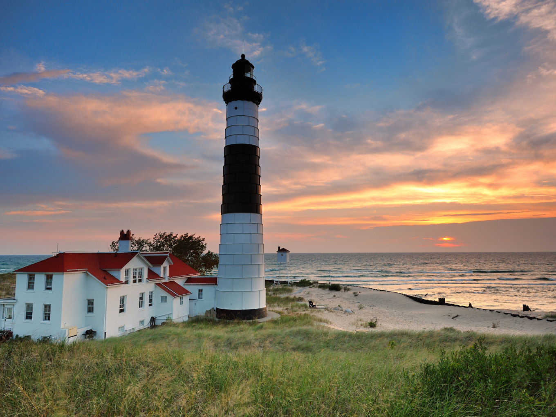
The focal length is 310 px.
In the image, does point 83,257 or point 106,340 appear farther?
point 83,257

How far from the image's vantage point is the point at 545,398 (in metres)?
4.33

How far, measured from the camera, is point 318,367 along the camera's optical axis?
557 cm

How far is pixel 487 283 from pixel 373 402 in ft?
225

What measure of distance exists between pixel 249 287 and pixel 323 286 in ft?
107

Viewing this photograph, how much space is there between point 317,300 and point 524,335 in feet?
82.6

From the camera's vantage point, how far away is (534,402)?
428 centimetres

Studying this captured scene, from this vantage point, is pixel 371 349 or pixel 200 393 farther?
pixel 371 349

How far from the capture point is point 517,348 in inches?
435

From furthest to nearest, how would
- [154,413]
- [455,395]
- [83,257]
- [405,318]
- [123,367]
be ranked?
[405,318] > [83,257] > [123,367] > [455,395] > [154,413]

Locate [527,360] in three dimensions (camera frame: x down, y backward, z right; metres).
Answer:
(2.79, -5.62, 4.58)

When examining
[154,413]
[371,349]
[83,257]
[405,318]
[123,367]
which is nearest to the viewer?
[154,413]

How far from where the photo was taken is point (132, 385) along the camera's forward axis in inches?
175

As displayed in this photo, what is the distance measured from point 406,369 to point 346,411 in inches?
104

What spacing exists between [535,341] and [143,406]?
1612 cm

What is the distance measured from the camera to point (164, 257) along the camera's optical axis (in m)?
25.3

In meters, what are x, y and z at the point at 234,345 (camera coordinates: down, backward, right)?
(5.44, -12.15, -1.73)

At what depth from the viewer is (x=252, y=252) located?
2262 cm

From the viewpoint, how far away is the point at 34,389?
15.9 ft

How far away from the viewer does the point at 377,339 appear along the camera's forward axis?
557 inches

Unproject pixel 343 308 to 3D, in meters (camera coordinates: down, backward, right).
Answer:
(10.97, -33.62, 7.16)

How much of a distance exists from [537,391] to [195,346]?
28.2 feet

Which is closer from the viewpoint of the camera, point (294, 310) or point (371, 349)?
point (371, 349)
